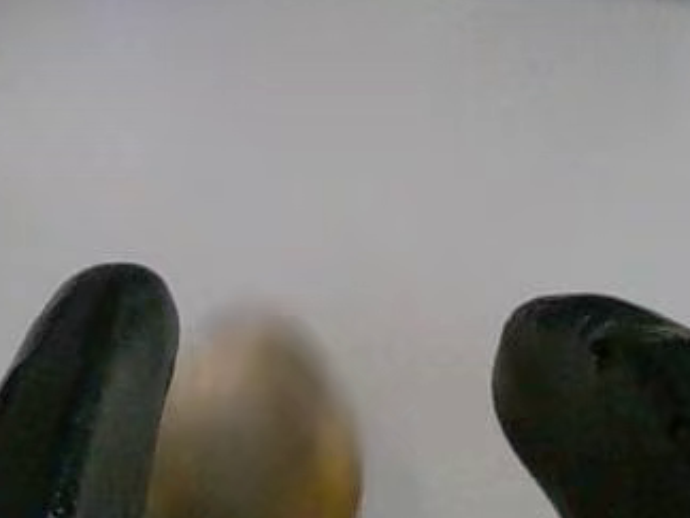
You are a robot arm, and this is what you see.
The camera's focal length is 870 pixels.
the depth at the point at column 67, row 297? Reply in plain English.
8.7 cm, roughly.
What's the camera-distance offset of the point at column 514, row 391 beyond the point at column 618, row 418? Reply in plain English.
2.4 cm, approximately.
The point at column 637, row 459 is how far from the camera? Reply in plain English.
The depth is 7.5 cm.
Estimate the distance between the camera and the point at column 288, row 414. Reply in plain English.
Somewhere near 15.2 cm.
